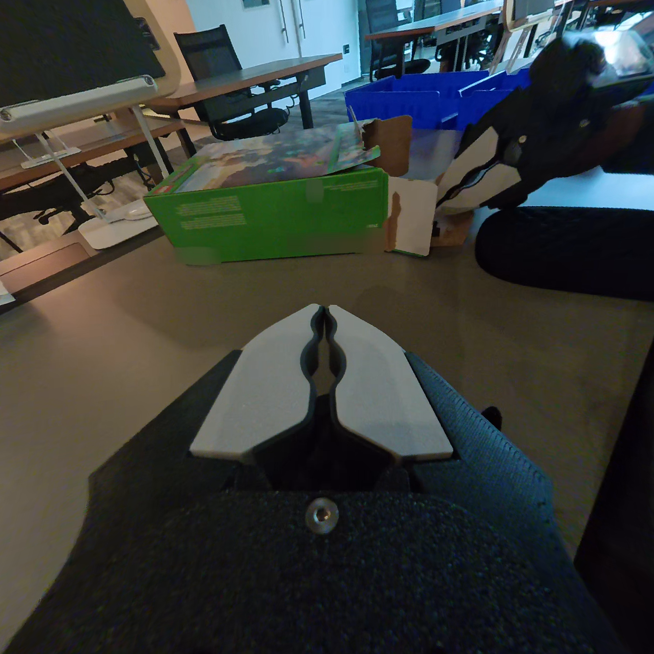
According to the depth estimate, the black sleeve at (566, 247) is 0.254 m from the camera.
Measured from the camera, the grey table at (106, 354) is 0.276 m away.
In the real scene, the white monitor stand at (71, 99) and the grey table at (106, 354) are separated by 0.367 m, point to point.
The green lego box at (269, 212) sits 0.300 m from the camera.
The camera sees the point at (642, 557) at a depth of 0.119 m.
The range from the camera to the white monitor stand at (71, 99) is 0.369 m.
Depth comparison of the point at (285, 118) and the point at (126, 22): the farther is the point at (285, 118).
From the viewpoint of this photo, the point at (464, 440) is 0.067 m away.
